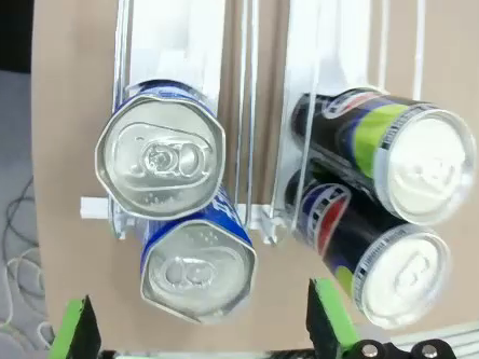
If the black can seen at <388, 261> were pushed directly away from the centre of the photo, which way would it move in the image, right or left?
right
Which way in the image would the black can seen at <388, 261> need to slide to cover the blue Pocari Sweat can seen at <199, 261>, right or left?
left
